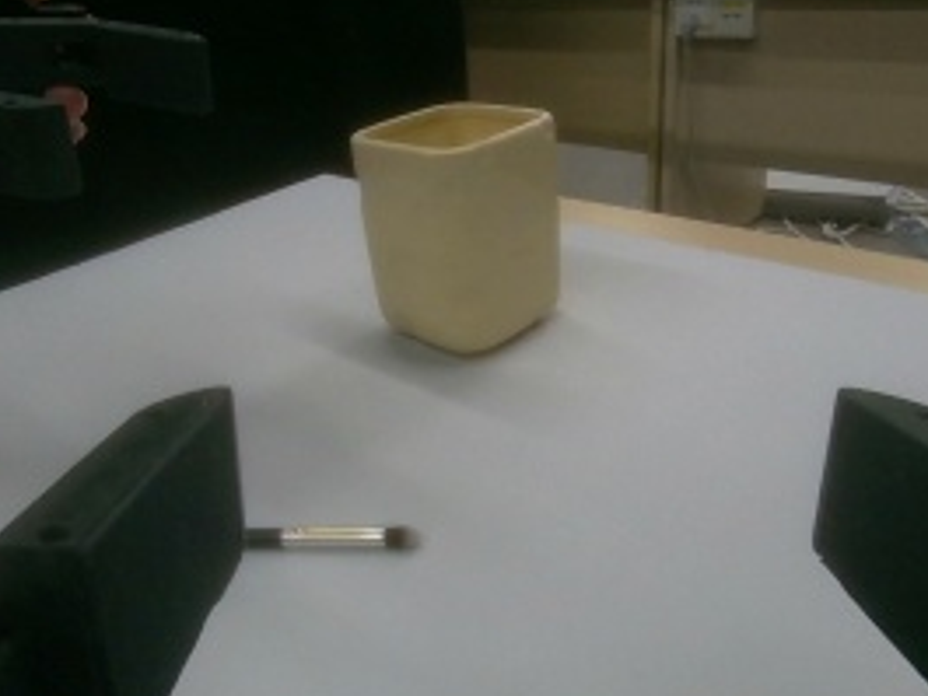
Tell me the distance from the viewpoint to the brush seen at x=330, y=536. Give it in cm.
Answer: 29.4 cm or so.
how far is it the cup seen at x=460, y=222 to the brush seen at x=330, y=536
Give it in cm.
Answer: roughly 15.6 cm
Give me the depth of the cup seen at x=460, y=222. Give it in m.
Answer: Looks like 0.356 m.
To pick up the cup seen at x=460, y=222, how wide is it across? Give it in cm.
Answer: Around 9.9 cm across.
